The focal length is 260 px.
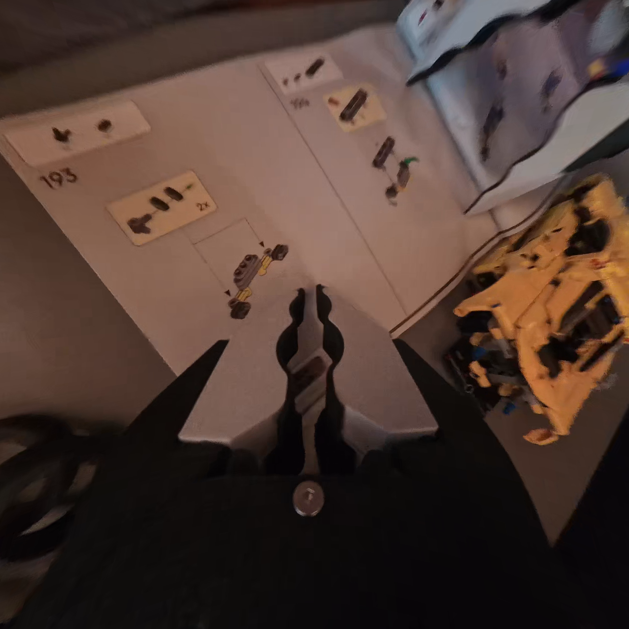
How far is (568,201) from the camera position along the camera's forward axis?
0.226 metres

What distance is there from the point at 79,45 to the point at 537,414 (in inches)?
15.86

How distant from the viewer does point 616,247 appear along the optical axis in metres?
0.185

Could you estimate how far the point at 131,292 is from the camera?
125 mm

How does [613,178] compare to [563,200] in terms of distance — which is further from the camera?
[613,178]

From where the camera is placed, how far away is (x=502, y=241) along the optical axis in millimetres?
231

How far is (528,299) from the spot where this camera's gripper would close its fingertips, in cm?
14.1

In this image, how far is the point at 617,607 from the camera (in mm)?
225

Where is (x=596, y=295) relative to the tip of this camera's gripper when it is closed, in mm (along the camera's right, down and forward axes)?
(186, 2, 22)

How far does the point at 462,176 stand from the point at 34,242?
10.65 inches

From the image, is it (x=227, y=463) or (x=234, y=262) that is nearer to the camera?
(x=227, y=463)

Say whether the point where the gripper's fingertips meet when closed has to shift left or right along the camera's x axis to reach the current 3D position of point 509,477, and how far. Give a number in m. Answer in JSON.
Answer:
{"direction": "right", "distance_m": 0.042}

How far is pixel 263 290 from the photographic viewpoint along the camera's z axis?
149mm

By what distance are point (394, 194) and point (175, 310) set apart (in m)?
0.159

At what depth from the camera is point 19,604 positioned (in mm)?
106

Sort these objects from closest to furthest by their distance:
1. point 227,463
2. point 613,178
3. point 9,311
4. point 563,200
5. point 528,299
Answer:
point 227,463, point 9,311, point 528,299, point 563,200, point 613,178

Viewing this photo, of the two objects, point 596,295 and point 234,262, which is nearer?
point 234,262

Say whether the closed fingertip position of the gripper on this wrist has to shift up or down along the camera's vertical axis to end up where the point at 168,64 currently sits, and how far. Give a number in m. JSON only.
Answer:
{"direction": "up", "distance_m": 0.119}

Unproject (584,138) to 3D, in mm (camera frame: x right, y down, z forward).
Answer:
(148, -96, 145)

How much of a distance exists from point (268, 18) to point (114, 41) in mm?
94

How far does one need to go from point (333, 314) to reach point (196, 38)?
0.577 feet

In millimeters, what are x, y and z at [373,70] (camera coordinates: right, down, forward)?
(42, -173, 187)

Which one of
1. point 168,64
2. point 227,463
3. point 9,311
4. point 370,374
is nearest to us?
point 227,463

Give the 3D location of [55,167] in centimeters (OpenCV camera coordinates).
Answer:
(-11.5, -6.5, 11.7)

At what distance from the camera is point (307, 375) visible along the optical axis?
15.5cm

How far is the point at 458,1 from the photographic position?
0.664 feet

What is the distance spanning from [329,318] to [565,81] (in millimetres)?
441
